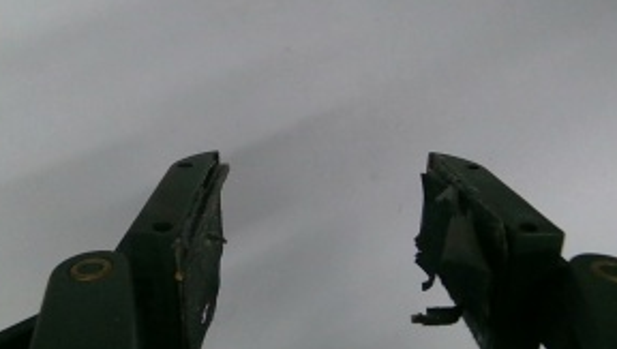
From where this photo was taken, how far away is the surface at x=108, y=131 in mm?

159

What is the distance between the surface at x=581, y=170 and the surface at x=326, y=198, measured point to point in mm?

107

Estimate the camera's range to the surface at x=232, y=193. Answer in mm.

166

